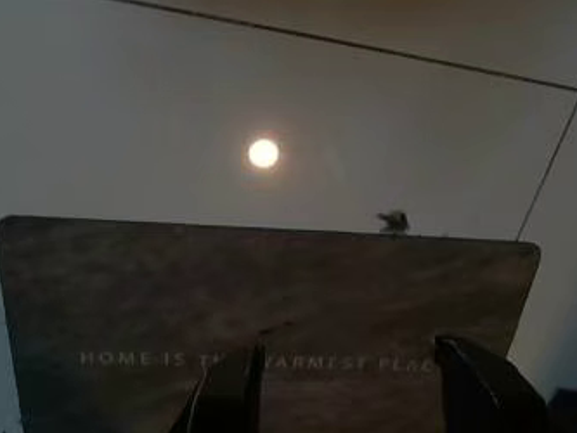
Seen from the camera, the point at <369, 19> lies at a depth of 610mm.
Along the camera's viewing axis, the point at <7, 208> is 681mm out.
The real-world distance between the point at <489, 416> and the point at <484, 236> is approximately 668mm.
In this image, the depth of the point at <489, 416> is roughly 90mm.
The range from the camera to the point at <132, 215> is 692mm.
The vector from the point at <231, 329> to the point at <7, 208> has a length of 263mm.
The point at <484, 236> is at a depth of 733mm.
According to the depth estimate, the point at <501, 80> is 646mm from the camera.
